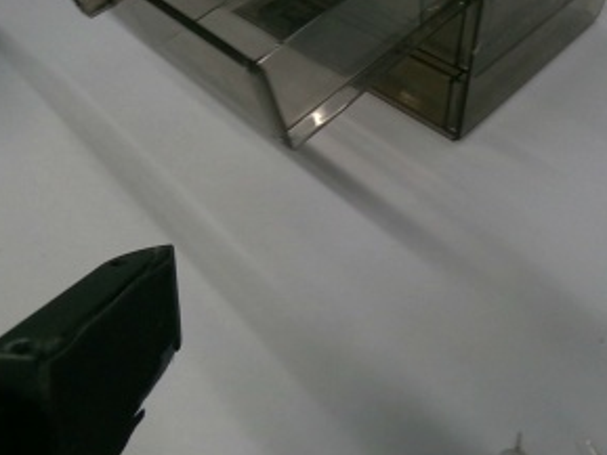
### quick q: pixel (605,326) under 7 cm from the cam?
No

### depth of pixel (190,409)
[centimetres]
~16.2 cm

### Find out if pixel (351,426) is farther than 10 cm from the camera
Yes

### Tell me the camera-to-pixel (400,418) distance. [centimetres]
~14.7 cm

